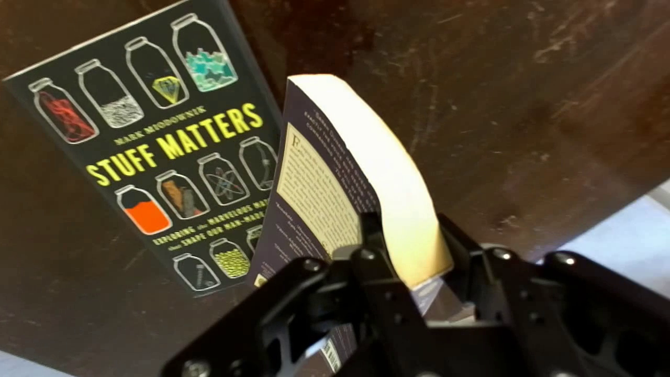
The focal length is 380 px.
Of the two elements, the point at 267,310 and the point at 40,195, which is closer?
the point at 267,310

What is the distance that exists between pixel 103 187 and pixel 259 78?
0.479 ft

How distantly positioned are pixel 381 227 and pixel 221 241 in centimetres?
21.6

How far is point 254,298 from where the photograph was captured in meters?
0.10

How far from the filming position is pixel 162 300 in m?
0.40

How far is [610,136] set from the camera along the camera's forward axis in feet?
1.14

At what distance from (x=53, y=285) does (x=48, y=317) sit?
4.9 cm

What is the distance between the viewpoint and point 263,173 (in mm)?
297

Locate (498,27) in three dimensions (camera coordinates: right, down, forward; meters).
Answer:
(0.117, -0.119, 0.279)

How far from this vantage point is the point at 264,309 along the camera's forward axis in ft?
0.33

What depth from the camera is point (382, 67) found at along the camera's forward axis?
0.936 feet

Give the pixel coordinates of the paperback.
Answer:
(314,194)

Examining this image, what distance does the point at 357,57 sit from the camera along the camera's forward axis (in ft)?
0.91

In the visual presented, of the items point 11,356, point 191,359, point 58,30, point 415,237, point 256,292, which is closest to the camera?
point 191,359

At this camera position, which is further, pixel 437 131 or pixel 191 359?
pixel 437 131

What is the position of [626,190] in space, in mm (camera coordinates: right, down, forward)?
(297, -1, 396)

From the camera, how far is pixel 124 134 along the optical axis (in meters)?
0.27

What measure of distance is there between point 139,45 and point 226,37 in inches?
2.08
